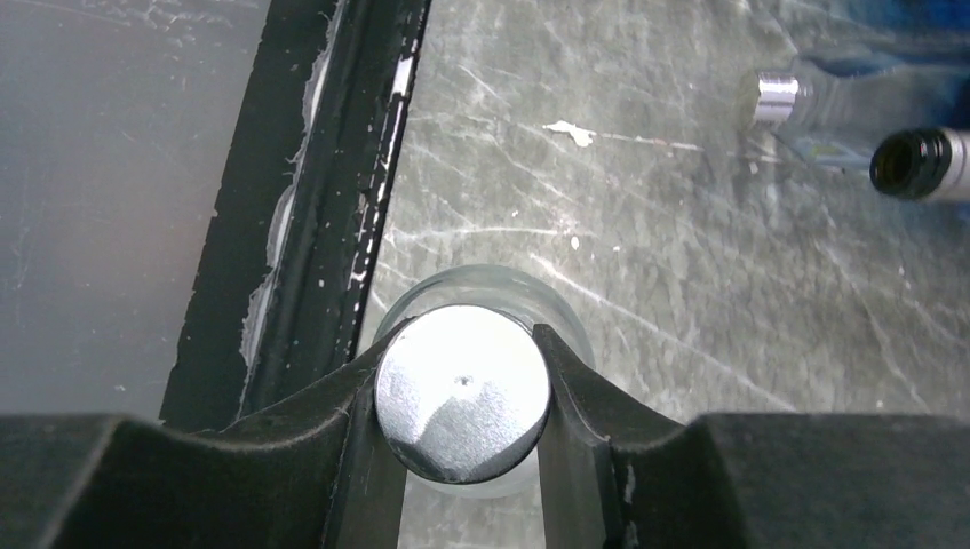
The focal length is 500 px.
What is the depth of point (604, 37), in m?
0.377
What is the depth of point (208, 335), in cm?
32.8
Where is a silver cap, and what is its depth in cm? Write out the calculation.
Pixel: (462, 391)
Edge pixels: (463, 305), (463, 483)
Size in pixels = 483 − 305 = 178 px
True size ≈ 3.4 cm
Distance from the camera = focal length × true size / size in pixels = 500 × 3.4 / 178 = 9.6 cm
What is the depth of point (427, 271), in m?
0.341
